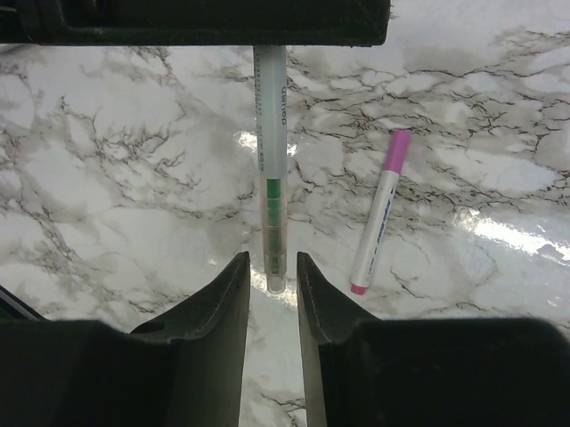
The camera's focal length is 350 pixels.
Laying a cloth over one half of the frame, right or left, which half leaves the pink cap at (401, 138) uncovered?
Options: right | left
left
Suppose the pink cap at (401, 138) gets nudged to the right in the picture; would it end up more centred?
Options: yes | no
no
